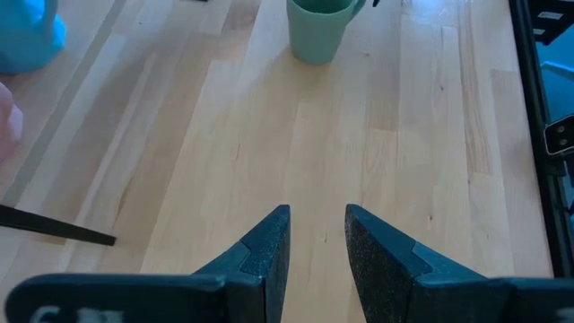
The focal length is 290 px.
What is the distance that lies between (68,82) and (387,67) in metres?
0.398

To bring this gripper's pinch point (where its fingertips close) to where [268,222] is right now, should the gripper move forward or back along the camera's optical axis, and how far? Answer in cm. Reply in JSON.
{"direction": "back", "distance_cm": 2.2}

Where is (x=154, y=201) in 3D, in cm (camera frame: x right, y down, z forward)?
(-16.5, 4.5, 35.3)

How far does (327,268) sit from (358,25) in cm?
38.1

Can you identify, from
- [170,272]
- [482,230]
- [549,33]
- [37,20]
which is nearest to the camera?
[37,20]

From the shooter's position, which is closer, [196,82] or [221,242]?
[221,242]

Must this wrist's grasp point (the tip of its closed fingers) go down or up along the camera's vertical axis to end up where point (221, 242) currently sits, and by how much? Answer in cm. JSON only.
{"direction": "down", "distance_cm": 7.2}

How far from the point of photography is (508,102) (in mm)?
428

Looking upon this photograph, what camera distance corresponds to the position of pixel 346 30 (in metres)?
0.469

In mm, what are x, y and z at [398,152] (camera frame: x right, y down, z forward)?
(147, -17, 390)

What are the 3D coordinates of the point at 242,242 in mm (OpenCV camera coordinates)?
(-12, 20, 73)

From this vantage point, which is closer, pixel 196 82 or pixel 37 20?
pixel 37 20

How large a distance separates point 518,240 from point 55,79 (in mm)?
516

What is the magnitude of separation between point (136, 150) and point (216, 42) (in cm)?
20.5

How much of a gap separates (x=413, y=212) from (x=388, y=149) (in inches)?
3.45

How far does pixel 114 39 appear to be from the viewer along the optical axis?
44.6cm

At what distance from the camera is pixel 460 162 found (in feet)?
1.270

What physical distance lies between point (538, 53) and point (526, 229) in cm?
30.5

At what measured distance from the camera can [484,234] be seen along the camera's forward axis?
35.3cm

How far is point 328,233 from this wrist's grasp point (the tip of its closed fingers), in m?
0.248

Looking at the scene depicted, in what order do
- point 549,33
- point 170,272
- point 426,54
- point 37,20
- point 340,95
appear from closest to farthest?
point 37,20 < point 170,272 < point 340,95 < point 426,54 < point 549,33

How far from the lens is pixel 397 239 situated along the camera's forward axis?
0.076 meters

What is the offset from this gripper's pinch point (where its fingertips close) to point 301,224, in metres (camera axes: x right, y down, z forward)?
(0.004, 0.053, 0.240)

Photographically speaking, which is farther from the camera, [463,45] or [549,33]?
[549,33]

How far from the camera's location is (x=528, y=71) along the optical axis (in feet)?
1.462

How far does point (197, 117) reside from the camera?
0.399 m

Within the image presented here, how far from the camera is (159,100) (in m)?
0.407
